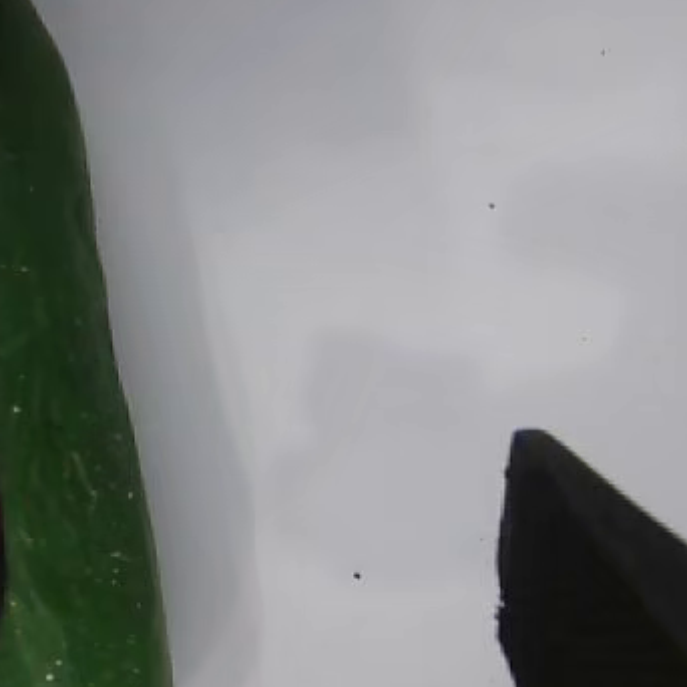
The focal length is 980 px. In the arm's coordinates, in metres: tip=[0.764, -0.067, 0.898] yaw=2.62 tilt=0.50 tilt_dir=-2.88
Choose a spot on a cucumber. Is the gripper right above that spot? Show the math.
Cucumber: pixel (25, 412)
Where the gripper would land: (121, 407)
Error right in the picture ≈ -0.017 m
Error up in the picture ≈ 0.000 m
Picture right, in the arm's axes = (cos(yaw), sin(yaw)) = (cos(2.62), sin(2.62)) = (-0.867, 0.498)
Picture up, in the arm's axes = (-sin(yaw), cos(yaw)) = (-0.498, -0.867)
Move = error right · picture right + error up · picture up = -0.017 · (-0.867, 0.498) + 0.000 · (-0.498, -0.867) = (0.015, -0.008) m
New position = tip + move = (0.764, -0.067) + (0.015, -0.008) = (0.779, -0.075) m
Length of the move = √(0.015² + (-0.008)²) = 0.017 m
Lined up (within 0.02 m)? 0.017 < 0.02, so yes
